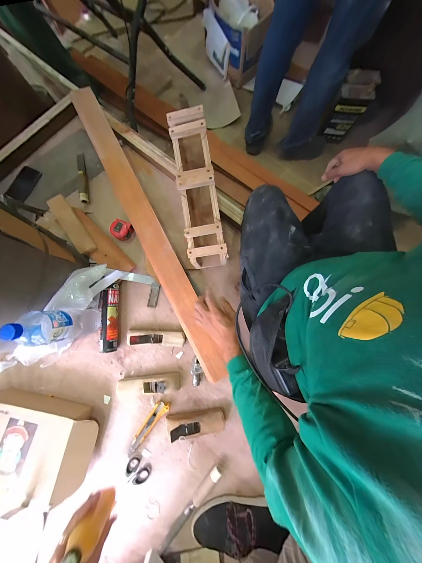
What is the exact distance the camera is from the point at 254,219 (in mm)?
519

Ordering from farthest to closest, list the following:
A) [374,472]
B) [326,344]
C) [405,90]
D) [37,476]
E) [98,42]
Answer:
[405,90] > [98,42] > [37,476] > [326,344] > [374,472]

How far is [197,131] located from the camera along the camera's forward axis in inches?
19.45

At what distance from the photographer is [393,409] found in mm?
117

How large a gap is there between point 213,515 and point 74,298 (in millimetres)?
681

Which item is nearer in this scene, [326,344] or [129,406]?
[326,344]

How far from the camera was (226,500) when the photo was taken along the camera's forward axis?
19.89 inches

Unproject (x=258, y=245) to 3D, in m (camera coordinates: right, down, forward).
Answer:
(0.126, -0.096, 0.487)

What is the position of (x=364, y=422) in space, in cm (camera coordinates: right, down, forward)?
(10.8, 9.9, 12.8)

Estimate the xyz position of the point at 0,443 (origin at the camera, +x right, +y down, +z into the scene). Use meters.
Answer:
(-0.541, 0.415, 0.467)

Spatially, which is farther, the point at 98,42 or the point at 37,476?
the point at 98,42

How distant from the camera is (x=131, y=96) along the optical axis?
0.884 metres

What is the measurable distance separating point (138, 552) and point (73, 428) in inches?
15.29

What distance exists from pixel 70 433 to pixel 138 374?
7.72 inches

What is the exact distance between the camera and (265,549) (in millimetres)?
417

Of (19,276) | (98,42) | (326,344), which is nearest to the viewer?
(326,344)

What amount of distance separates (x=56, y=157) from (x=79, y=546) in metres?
1.014

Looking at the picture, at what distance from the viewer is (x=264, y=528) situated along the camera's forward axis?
0.441 m

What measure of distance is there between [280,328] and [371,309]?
18.8 centimetres

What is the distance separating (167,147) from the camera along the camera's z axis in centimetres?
103.8

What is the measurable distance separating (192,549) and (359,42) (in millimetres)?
1593

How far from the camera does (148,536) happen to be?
503 millimetres

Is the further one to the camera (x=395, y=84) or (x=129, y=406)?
(x=395, y=84)
